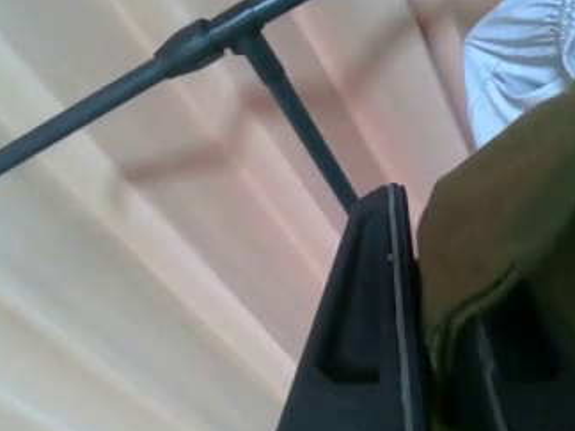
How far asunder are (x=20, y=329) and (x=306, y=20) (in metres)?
0.58

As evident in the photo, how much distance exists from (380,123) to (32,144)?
41.2cm

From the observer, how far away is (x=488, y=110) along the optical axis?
0.68 metres

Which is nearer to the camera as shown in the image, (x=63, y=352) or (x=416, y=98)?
(x=416, y=98)

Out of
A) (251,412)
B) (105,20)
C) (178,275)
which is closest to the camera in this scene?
(105,20)

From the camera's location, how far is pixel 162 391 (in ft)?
3.20

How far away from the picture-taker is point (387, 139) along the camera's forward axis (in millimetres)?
775

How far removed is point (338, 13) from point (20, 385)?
2.367ft

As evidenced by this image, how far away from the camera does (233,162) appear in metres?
0.80

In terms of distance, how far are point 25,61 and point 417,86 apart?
0.43 m

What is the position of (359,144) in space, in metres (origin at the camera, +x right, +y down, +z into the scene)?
(0.097, -0.096, 0.785)

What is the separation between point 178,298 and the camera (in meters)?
0.92

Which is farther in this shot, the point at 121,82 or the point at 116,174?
the point at 116,174

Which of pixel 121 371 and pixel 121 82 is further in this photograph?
pixel 121 371

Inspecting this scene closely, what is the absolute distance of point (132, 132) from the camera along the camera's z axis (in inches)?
28.38

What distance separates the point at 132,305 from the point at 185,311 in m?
0.08

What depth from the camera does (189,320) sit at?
37.14 inches

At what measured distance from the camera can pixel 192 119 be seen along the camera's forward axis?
75.2 centimetres

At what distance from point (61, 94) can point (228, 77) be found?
182mm

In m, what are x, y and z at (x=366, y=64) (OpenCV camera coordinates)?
(0.096, -0.184, 0.709)

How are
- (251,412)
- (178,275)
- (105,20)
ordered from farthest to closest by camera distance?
(251,412) > (178,275) > (105,20)

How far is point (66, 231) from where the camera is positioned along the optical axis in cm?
81.1

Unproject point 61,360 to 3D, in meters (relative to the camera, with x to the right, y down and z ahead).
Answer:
(-0.330, 0.215, 0.914)
